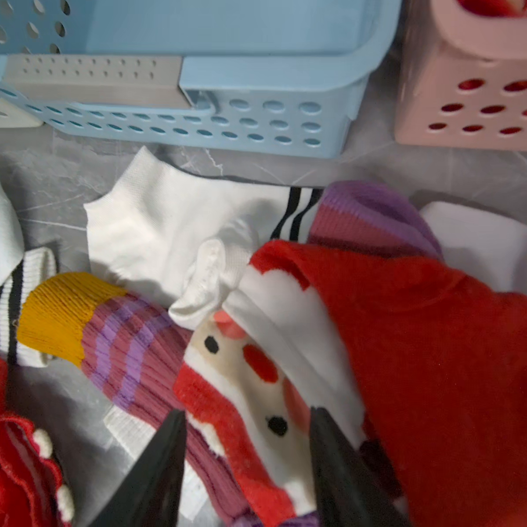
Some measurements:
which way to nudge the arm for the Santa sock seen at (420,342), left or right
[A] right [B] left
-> [A]
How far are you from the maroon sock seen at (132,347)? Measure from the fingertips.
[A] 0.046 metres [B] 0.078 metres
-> [B]
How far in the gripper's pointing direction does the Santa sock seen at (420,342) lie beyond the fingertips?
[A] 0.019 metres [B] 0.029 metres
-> [A]
